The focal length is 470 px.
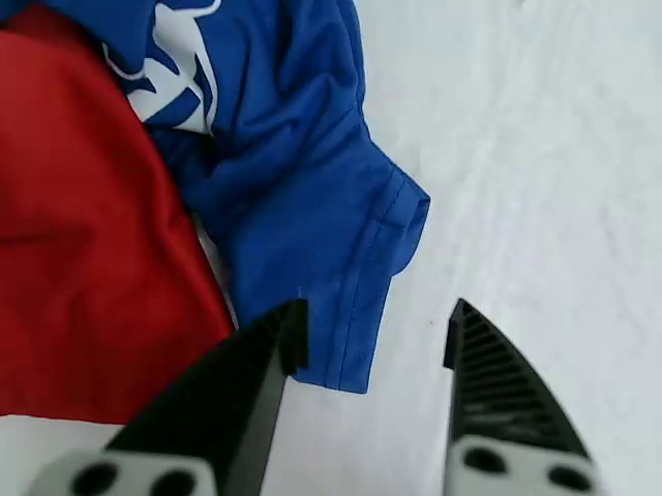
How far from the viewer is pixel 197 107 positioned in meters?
0.19

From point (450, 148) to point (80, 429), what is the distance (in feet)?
0.74

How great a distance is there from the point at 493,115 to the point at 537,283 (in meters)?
0.07

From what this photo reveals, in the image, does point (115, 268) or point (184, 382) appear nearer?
point (184, 382)

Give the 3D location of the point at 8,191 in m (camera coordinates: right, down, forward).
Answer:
(-0.125, -0.022, 0.182)

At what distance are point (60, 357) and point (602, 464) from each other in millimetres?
240

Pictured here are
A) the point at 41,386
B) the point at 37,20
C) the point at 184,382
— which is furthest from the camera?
the point at 41,386

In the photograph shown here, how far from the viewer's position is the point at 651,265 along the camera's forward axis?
18.2cm

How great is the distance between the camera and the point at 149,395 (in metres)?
0.21

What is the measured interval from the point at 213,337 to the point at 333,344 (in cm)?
5.3

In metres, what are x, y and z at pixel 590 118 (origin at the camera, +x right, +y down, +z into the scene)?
(0.101, -0.050, 0.183)

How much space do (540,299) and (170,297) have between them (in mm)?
156

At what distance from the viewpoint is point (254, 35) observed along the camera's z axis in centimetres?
18.3

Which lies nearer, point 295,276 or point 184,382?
point 184,382

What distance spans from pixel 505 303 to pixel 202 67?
0.499 feet

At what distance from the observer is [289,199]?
7.35 inches

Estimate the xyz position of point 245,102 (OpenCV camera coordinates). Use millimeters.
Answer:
(-33, -57, 183)

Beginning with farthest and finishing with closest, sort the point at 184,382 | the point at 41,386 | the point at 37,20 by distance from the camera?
the point at 41,386 → the point at 37,20 → the point at 184,382

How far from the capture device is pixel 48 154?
0.586 feet

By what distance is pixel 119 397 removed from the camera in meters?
0.21

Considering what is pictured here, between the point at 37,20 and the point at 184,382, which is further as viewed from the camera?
the point at 37,20

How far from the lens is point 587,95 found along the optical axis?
0.18 meters

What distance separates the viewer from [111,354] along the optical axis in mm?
211
